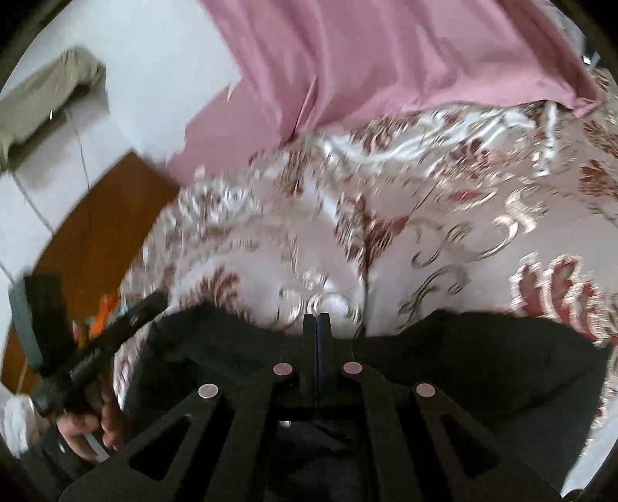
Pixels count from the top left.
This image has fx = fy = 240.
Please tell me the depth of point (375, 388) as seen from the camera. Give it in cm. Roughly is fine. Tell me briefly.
From the viewpoint of this photo, point (375, 388) is 7 centimeters away.
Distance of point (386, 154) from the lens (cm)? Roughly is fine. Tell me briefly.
Looking through the camera, point (386, 154) is about 46 centimeters away.
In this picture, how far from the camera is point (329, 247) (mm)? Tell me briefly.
Measured from the camera, point (329, 247) is 327 millimeters away.
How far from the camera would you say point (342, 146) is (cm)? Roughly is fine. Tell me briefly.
Looking through the camera, point (342, 146) is about 50 centimeters away.
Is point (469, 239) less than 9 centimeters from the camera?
no
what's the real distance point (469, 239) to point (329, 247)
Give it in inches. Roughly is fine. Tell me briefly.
Measured point to point, point (469, 239) and point (329, 247) are 7 inches apart.
